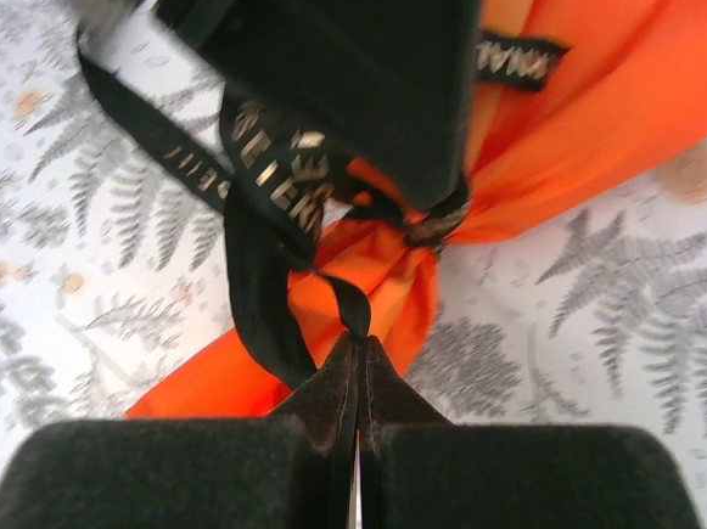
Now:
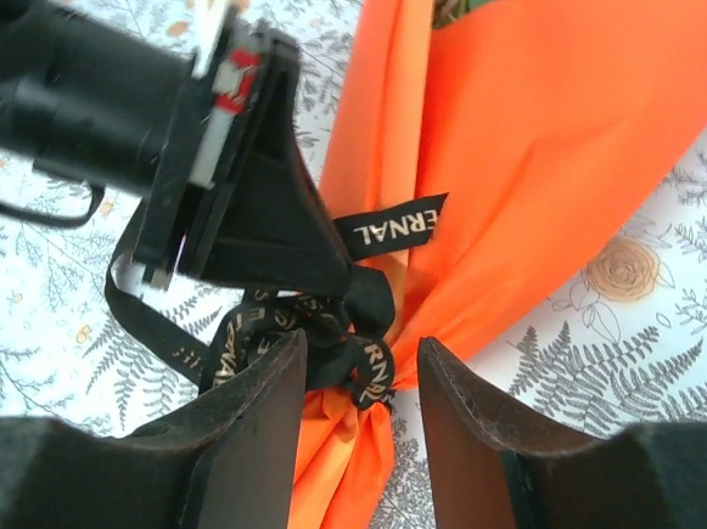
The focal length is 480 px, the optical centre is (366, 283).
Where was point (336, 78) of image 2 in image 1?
out of view
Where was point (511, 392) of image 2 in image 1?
[550, 272]
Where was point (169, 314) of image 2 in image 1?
[158, 102]
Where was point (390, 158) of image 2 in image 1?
out of view
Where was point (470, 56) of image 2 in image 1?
out of view
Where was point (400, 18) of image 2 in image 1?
out of view
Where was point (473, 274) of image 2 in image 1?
[577, 126]
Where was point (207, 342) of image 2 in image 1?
[204, 148]
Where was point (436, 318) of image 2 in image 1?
[519, 168]
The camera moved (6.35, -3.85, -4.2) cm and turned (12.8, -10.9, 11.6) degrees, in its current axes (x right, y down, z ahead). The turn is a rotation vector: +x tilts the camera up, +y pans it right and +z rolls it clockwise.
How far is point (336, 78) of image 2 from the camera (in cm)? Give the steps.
Match in image 1: out of view, so can't triangulate
Depth by eye ≈ 38.0 cm
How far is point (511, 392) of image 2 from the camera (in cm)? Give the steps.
Match in image 1: (550, 272)
Lens distortion: small
Corrected for the turn = (550, 272) rotated by (-12.8, 10.9, -11.6) degrees = (672, 333)
Disparity in x = 672 − 511 = 161 px
Pixels from centre = 672 − 366 = 306 px
Depth = (focal length × move right − pixels from centre × move ahead) ÷ disparity = (480 × 6.35 − 306 × (-4.2)) ÷ 161 = (3048 − (-1285.2)) ÷ 161 = 4333.2 ÷ 161 = 26.9 cm
